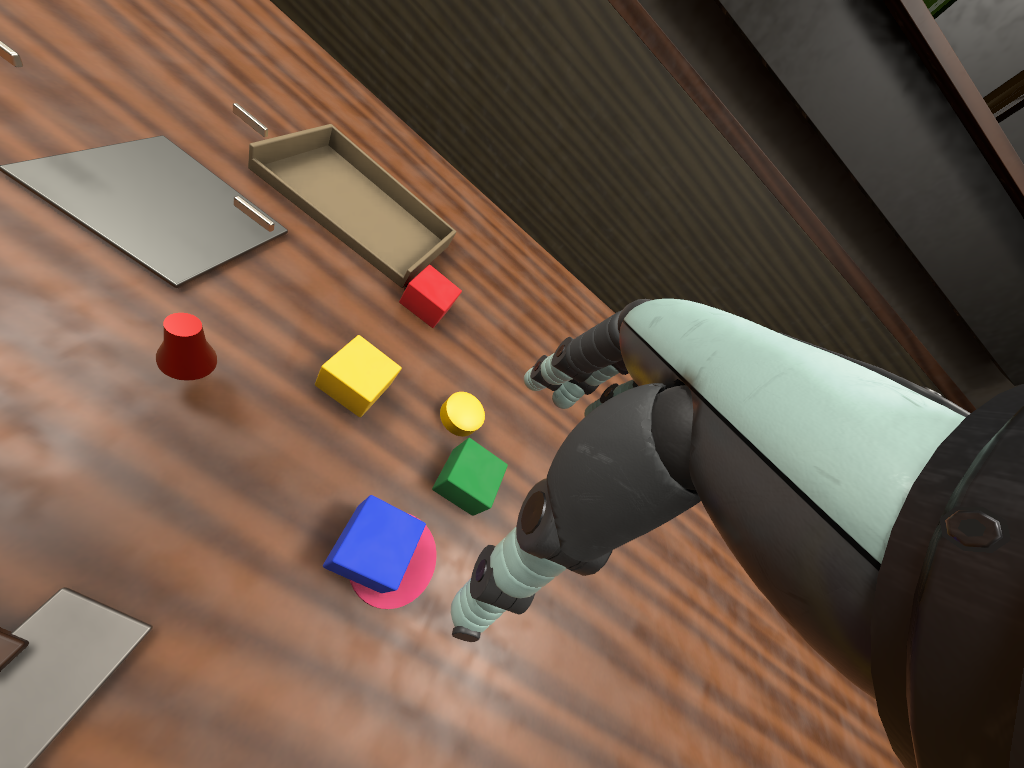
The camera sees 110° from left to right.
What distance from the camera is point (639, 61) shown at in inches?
53.75

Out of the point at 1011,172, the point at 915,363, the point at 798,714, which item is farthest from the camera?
the point at 915,363

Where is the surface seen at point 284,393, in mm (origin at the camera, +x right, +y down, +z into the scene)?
(-218, 9, 344)

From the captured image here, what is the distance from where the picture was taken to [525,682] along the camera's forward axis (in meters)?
0.34

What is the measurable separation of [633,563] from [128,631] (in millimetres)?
497

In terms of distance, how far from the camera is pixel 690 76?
1.35 metres

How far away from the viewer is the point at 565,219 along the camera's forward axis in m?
1.83

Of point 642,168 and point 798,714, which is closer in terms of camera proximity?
point 798,714

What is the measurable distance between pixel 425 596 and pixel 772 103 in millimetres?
1916

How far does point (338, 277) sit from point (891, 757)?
118.5 centimetres

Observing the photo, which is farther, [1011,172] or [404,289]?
[1011,172]

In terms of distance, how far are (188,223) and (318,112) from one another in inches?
13.27

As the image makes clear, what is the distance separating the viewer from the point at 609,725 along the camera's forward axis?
371 mm

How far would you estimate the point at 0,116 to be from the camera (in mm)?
318

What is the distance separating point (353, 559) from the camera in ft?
0.90

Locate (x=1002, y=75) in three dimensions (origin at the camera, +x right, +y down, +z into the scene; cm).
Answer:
(142.9, -89.8, 104.6)

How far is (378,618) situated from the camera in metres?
0.30

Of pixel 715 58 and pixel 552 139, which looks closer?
pixel 715 58

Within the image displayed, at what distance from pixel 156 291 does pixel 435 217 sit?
35.6 cm

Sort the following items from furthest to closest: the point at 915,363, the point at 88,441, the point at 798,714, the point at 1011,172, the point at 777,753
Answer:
the point at 915,363 > the point at 1011,172 > the point at 798,714 > the point at 777,753 > the point at 88,441

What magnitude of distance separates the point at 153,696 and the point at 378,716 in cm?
14.4

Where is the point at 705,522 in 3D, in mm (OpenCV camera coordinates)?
(344, 246, 639)

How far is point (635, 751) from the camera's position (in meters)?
0.37
